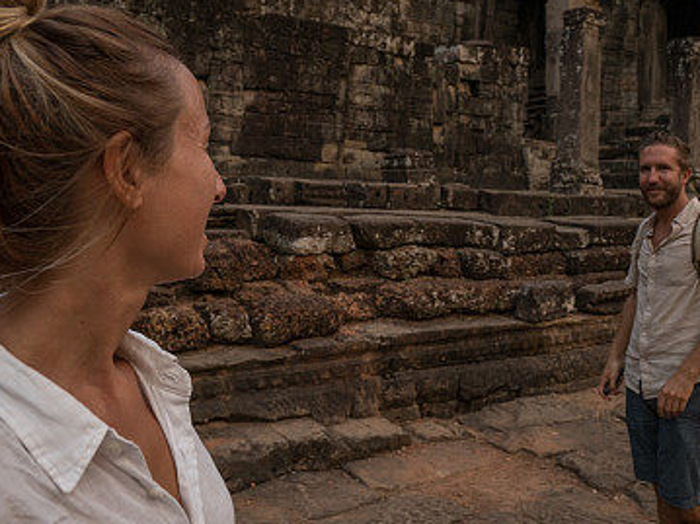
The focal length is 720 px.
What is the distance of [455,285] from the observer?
16.1 feet

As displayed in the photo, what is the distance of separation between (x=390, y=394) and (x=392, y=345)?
28 centimetres

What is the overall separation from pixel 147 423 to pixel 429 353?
138 inches

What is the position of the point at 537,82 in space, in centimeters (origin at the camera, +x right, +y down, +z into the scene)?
(476, -458, 1774)

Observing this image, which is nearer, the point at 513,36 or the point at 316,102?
the point at 316,102

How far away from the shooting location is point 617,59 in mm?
17110

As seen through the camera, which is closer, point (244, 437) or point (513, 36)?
point (244, 437)

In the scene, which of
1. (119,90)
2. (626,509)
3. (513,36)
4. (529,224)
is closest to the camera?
(119,90)

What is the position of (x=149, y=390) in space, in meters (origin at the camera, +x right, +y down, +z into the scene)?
(-0.31, 0.19, 1.14)

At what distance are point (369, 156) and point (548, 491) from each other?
7.19 m

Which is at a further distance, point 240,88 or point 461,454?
point 240,88

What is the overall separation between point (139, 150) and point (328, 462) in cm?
297

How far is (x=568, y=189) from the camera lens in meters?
10.6

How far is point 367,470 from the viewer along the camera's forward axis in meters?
3.71

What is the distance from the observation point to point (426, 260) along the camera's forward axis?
5074 mm

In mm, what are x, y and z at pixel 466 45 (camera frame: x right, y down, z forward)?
(1764, -3269, 10480)

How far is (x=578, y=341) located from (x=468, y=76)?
241 inches

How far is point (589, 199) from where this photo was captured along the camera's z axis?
8.34 metres

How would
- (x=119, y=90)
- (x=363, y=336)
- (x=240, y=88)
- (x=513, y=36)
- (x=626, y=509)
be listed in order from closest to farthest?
1. (x=119, y=90)
2. (x=626, y=509)
3. (x=363, y=336)
4. (x=240, y=88)
5. (x=513, y=36)

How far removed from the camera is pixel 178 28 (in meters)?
8.43

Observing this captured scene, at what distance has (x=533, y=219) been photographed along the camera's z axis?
22.5ft

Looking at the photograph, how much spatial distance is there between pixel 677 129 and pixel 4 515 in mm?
12113

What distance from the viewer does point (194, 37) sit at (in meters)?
8.58
